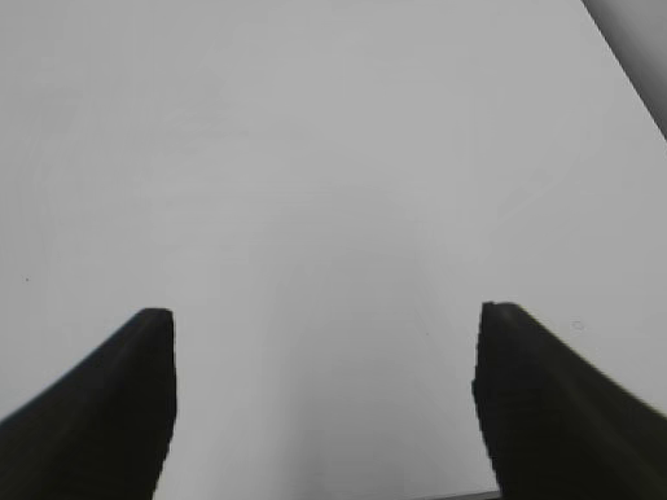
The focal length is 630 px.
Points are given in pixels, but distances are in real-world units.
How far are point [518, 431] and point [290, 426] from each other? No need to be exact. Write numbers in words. Two hundred sixty-one millimetres.
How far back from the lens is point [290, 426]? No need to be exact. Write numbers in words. Three hundred forty-eight millimetres.
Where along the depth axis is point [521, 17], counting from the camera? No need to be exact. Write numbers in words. Five hundred forty-four millimetres.
